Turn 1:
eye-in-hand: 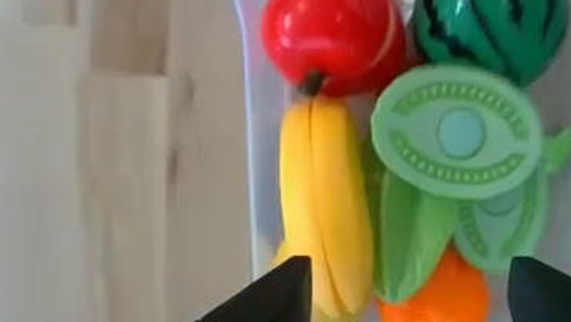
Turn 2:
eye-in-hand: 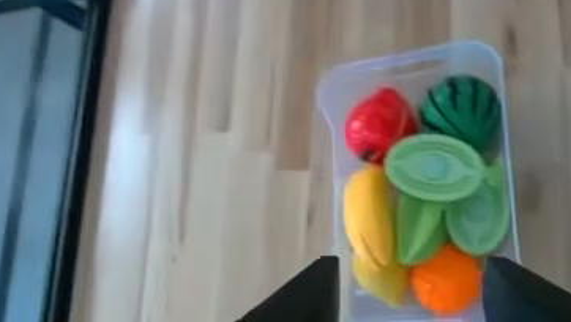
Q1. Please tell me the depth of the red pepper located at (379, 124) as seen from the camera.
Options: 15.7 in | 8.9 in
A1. 15.7 in

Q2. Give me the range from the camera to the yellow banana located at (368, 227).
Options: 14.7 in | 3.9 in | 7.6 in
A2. 14.7 in

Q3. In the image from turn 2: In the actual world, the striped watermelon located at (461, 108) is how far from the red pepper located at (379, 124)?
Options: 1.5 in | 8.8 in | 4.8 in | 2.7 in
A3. 2.7 in

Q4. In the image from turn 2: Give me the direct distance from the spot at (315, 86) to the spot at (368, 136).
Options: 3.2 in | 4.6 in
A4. 4.6 in

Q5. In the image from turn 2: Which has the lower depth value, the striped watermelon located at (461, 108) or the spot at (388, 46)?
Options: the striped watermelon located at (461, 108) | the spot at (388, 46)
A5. the striped watermelon located at (461, 108)

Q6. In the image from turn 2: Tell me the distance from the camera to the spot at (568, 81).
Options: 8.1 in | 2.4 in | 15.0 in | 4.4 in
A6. 15.0 in

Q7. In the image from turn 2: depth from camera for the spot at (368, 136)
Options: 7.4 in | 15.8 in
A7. 15.8 in

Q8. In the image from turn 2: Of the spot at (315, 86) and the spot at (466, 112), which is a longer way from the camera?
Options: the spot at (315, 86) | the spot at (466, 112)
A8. the spot at (315, 86)

